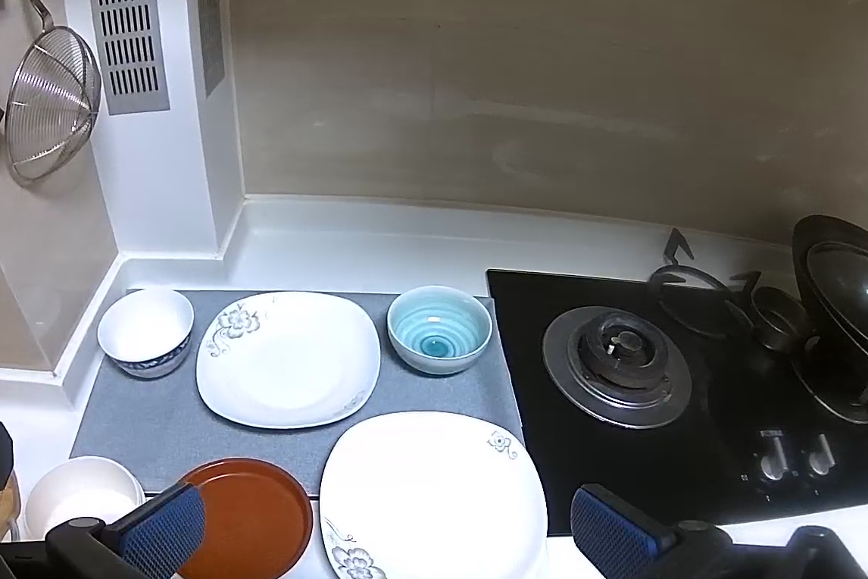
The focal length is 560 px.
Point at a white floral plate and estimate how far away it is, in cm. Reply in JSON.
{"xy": [433, 502], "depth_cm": 52.2}
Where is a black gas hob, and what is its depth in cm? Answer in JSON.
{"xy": [748, 447], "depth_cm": 57.5}
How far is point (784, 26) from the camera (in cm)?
54.4
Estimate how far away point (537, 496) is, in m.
0.512
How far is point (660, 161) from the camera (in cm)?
73.1
